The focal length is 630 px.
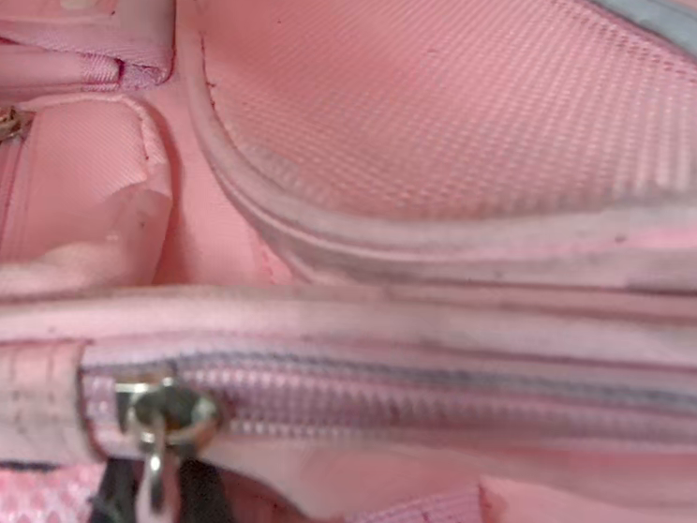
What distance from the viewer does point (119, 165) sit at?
14.2 centimetres

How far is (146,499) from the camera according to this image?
8.1cm

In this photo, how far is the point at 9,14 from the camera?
0.156 meters

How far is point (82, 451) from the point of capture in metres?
0.080

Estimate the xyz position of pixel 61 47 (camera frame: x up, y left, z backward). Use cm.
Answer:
(5.6, 8.1, -16.2)

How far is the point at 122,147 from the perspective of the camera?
14.6 centimetres

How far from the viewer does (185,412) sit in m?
0.081

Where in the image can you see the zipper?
(547,383)

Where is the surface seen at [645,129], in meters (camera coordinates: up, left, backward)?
(0.021, -0.046, -0.118)

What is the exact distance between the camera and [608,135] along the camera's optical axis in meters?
0.117

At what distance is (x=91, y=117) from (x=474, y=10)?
98 mm

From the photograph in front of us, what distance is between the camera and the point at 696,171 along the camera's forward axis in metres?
0.112
